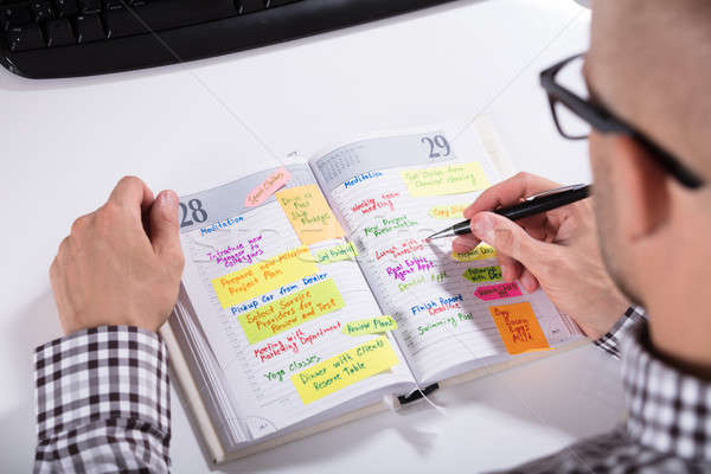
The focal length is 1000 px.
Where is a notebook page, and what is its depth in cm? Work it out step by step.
Pixel: (267, 298)
Edges: (219, 189), (321, 411)
Apparent size = sqrt((321 - 219)**2 + (411 - 189)**2) = 244 px
Real size ~ 17.3 cm
Distance = focal length * real size / apparent size = 1000 * 17.3 / 244 = 70.9 cm
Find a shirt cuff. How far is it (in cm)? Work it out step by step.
Pixel: (102, 380)
Edges: (36, 388), (167, 375)
Apparent size = sqrt((167 - 36)**2 + (388 - 375)**2) = 132 px
Real size ~ 8.7 cm
Distance = focal length * real size / apparent size = 1000 * 8.7 / 132 = 65.9 cm
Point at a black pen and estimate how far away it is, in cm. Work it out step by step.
Pixel: (526, 207)
Edges: (427, 238), (590, 187)
Apparent size = sqrt((590 - 427)**2 + (238 - 187)**2) = 171 px
Real size ~ 12.8 cm
Distance = focal length * real size / apparent size = 1000 * 12.8 / 171 = 74.9 cm
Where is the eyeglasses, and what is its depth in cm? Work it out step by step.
Pixel: (597, 116)
Edges: (540, 75), (700, 186)
Apparent size = sqrt((700 - 540)**2 + (186 - 75)**2) = 195 px
Real size ~ 11.6 cm
Distance = focal length * real size / apparent size = 1000 * 11.6 / 195 = 59.5 cm
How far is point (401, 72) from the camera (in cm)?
84.9
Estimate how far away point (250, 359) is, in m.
0.688
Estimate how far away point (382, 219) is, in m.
0.748
